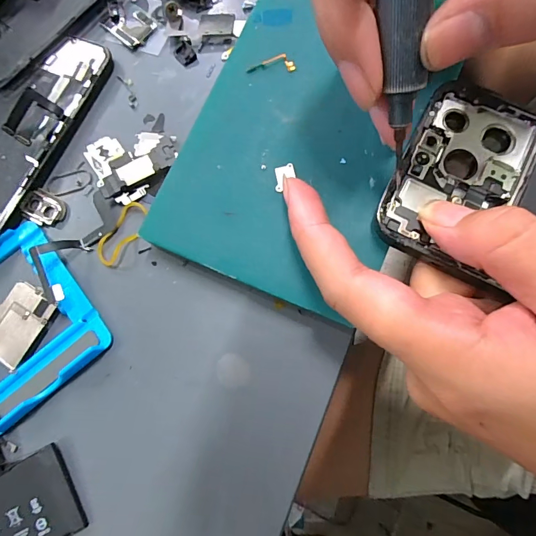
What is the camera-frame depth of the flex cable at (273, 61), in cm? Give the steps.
Edges: (247, 69), (296, 69)
Physical size across the line of sight ≈ 2.4 cm
Apparent size = 296 − 247 = 49 px
Focal length ≈ 380 px
Distance from the camera = focal length × physical size / apparent size = 380 × 2.4 / 49 = 18.6 cm
